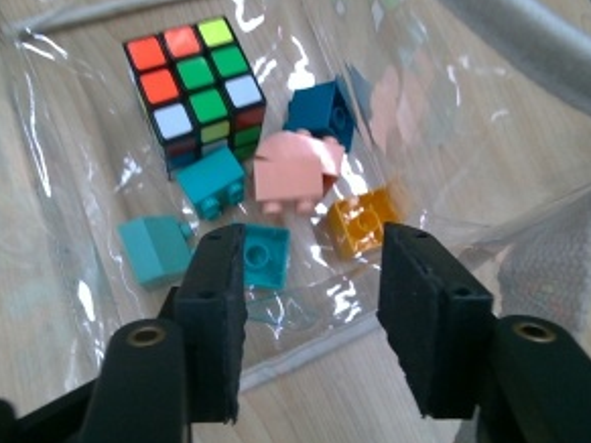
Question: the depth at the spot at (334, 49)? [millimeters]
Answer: ~301 millimeters

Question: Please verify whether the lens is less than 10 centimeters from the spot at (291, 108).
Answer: no

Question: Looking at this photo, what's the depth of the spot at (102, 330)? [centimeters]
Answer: ~22.6 centimeters

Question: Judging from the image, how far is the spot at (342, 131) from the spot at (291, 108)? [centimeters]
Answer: ~3.3 centimeters

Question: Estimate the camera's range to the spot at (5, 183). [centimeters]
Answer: ~23.6 centimeters

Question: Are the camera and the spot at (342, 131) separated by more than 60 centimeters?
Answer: no

